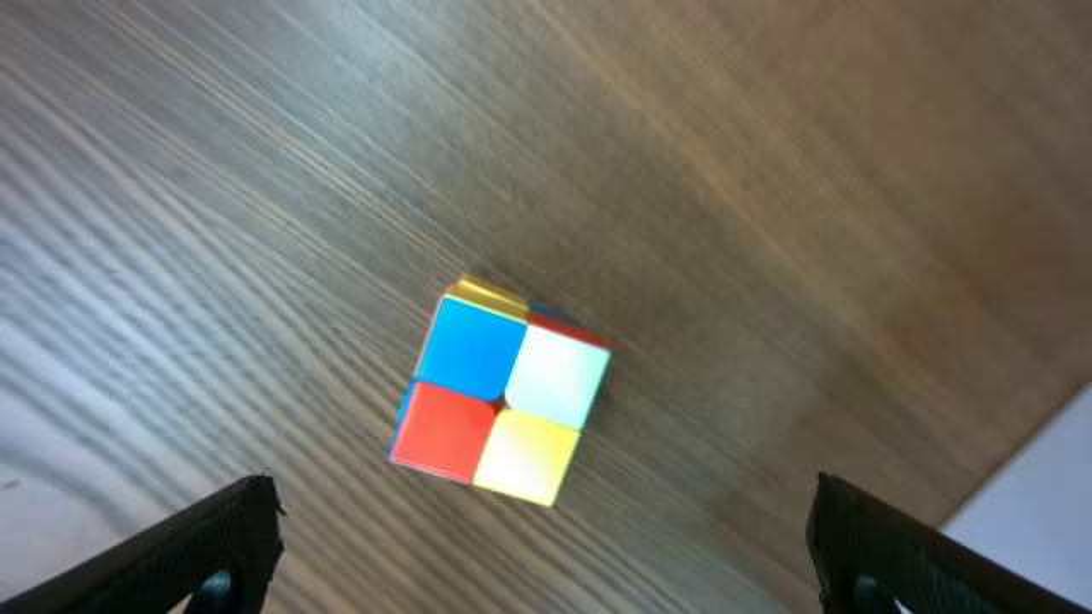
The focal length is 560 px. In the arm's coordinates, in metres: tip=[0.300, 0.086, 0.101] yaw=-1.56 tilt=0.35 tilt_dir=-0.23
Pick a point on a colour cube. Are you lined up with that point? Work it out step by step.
Colour cube: at (499, 399)
Where the gripper would land: (524, 401)
Error right in the image ≈ -0.008 m
Error up in the image ≈ 0.001 m
Image right, in the arm's axes = (cos(yaw), sin(yaw)) = (cos(-1.56), sin(-1.56)) = (0.011, -1.000)
Image up, in the arm's axes = (-sin(yaw), cos(yaw)) = (1.000, 0.011)
Move = error right × image right + error up × image up = -0.008 × (0.011, -1.000) + 0.001 × (1.000, 0.011) = (0.001, 0.008) m
New position = tip + move = (0.300, 0.086) + (0.001, 0.008) = (0.301, 0.094) m
Distance to move = √(0.001² + 0.008²) = 0.008 m
Lined up (within 0.02 m)? 0.008 < 0.02, so yes
